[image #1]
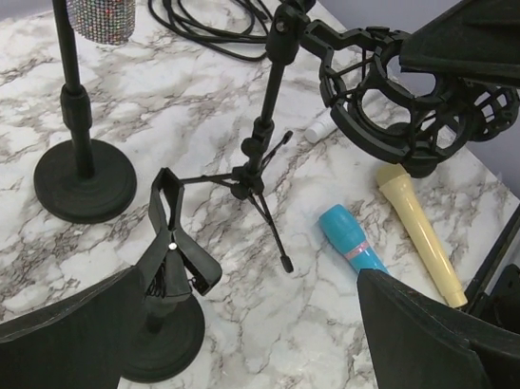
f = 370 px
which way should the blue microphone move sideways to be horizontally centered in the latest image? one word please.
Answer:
left
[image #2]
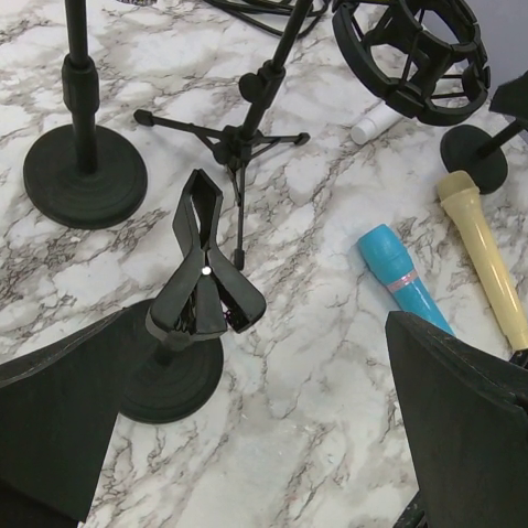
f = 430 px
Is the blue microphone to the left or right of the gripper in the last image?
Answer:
right
